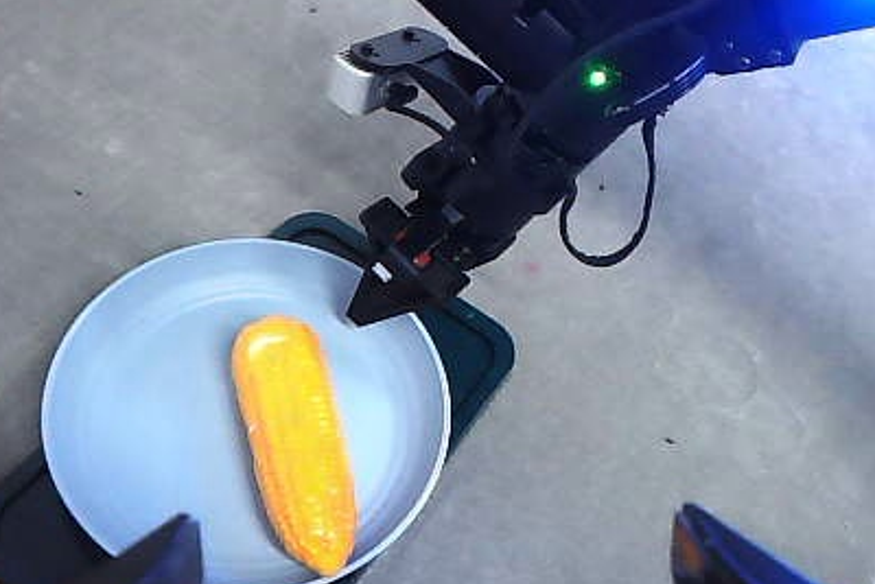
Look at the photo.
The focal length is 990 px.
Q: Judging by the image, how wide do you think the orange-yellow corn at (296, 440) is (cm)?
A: The orange-yellow corn at (296, 440) measures 4.7 centimeters across.
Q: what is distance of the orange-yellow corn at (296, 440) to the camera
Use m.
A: In this image, the depth of the orange-yellow corn at (296, 440) is roughly 0.485 meters.
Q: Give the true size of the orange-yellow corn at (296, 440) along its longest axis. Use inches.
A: The true length of the orange-yellow corn at (296, 440), not its pixel size, is 5.3 inches.
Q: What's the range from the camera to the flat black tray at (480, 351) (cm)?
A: Along the camera's viewing axis, the flat black tray at (480, 351) is 58.1 centimeters out.
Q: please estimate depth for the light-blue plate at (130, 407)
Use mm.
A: Seen from the camera, the light-blue plate at (130, 407) lies at a depth of 523 millimeters.
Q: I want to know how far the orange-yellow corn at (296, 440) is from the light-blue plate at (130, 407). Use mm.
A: The light-blue plate at (130, 407) lies at a distance from the orange-yellow corn at (296, 440) of about 101 millimeters.
